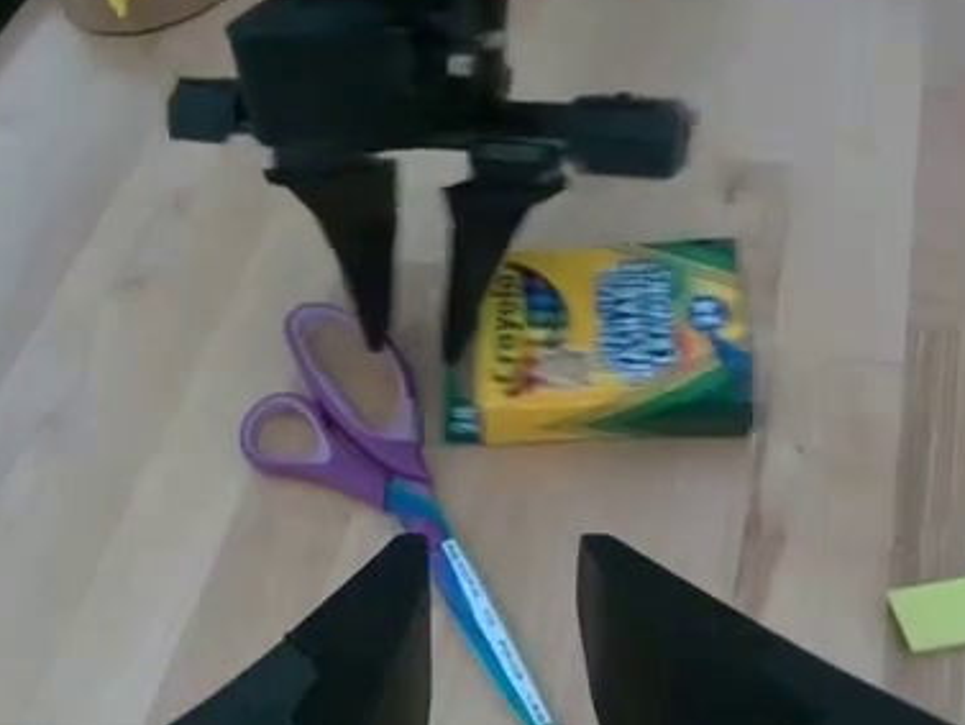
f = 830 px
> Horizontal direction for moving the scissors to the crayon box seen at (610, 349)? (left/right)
Right.
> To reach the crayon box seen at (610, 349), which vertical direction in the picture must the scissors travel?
Up.
